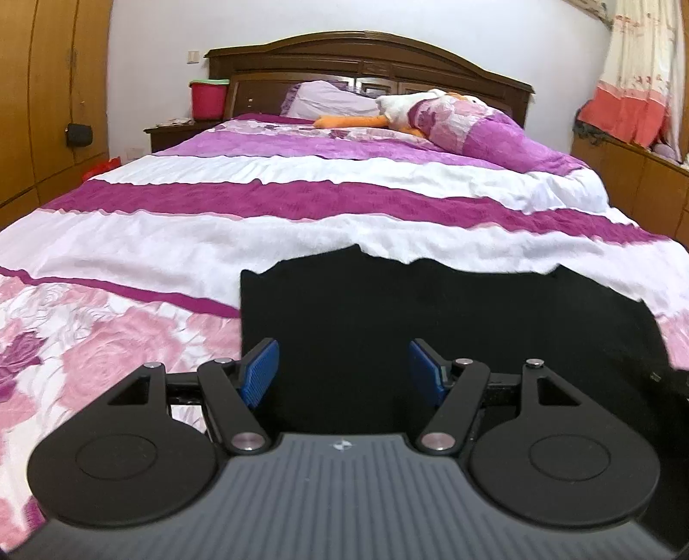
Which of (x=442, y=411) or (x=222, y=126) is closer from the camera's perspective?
(x=442, y=411)

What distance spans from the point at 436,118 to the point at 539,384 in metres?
1.109

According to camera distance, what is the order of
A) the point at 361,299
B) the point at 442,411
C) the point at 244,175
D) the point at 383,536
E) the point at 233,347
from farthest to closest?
1. the point at 244,175
2. the point at 361,299
3. the point at 233,347
4. the point at 442,411
5. the point at 383,536

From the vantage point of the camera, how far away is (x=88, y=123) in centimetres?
154.0

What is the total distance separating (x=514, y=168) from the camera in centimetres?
83.3

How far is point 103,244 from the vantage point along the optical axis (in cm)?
31.2

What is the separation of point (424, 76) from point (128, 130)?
2086 millimetres

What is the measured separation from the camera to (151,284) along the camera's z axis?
26.5 cm

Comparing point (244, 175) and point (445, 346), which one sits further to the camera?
point (244, 175)

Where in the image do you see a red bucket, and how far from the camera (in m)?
(209, 97), 1.563 m

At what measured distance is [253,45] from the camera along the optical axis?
1.590m

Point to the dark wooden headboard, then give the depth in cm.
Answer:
(370, 56), 161.7 cm

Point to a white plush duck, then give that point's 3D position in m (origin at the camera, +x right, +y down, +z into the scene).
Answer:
(400,107), at (0.242, -0.710, 1.267)

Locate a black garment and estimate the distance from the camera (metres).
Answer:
(431, 310), 0.259 metres

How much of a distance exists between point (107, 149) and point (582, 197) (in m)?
2.788

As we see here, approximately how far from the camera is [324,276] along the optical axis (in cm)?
28.8

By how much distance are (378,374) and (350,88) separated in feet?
6.041

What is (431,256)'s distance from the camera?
338 mm

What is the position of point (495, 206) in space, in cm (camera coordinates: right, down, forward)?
(26.6, -11.5, 52.1)

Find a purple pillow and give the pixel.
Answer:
(470, 125)

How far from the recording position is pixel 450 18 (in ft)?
4.860

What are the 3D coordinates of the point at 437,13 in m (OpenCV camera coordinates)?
(0.580, -1.607, 1.471)
